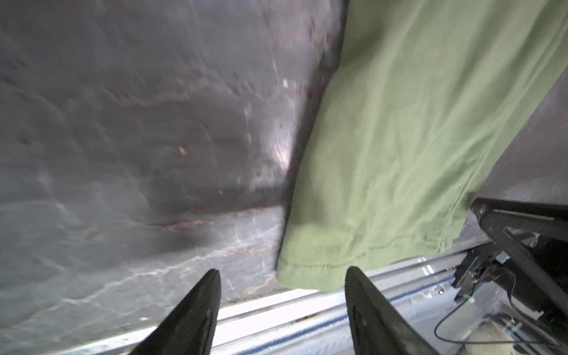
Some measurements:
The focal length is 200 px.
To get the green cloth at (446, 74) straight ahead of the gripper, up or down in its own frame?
up
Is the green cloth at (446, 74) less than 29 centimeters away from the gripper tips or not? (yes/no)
yes
